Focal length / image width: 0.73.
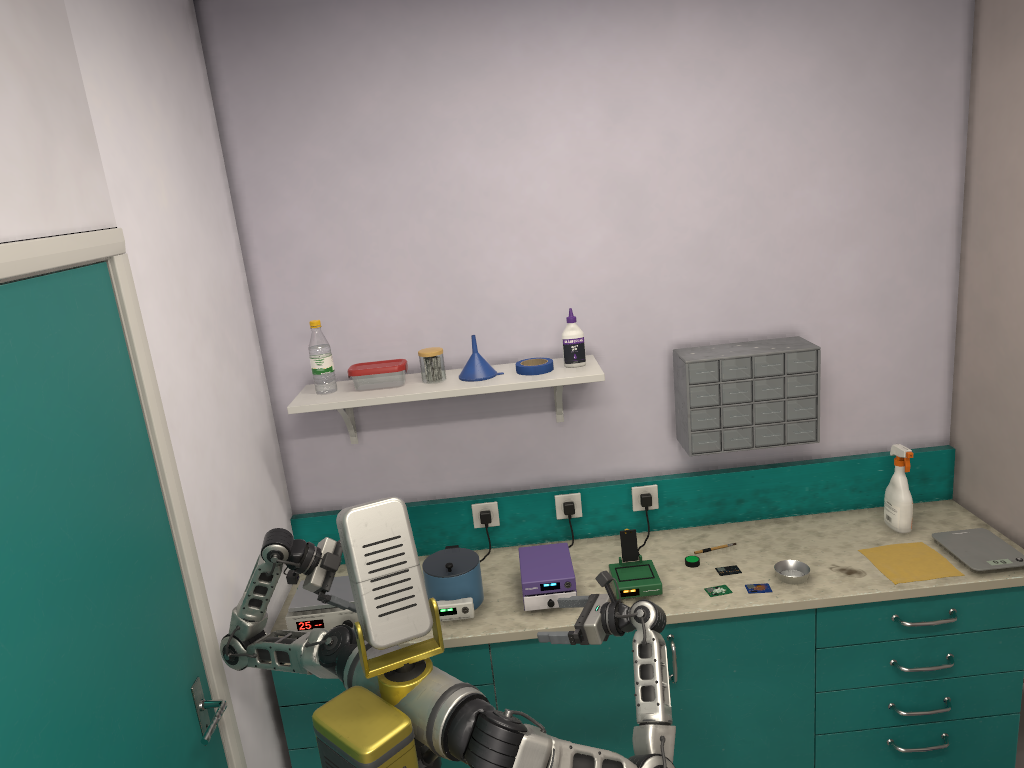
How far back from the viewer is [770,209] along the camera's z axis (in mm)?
2266

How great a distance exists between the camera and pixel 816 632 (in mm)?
2089

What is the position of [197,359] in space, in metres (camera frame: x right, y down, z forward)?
(-0.766, -0.060, 1.840)

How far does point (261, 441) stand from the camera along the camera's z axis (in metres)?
2.245

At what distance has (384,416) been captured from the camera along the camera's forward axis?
2395 millimetres

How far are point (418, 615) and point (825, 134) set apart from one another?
70.70 inches

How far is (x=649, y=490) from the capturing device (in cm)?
244.1

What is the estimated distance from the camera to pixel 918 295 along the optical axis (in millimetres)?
2351

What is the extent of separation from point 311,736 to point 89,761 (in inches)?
37.78

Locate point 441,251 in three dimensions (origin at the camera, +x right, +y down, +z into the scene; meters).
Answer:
(-0.211, -0.397, 2.265)

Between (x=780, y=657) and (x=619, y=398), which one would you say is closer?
(x=780, y=657)

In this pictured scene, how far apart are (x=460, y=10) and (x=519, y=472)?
4.537 ft

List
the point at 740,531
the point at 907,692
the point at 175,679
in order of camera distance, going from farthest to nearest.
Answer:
the point at 740,531 → the point at 907,692 → the point at 175,679

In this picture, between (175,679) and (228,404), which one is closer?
(175,679)

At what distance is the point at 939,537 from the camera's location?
88.10 inches

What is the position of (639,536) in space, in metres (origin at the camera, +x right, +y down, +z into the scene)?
(0.416, 0.498, 2.467)

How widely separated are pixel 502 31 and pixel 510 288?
0.720 meters

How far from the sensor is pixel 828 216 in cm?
227.7

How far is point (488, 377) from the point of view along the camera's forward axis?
86.42 inches

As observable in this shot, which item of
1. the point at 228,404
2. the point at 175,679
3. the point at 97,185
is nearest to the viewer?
the point at 97,185

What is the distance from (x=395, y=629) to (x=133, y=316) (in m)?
0.817

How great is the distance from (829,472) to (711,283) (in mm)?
742

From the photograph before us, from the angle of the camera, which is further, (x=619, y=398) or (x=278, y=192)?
(x=619, y=398)
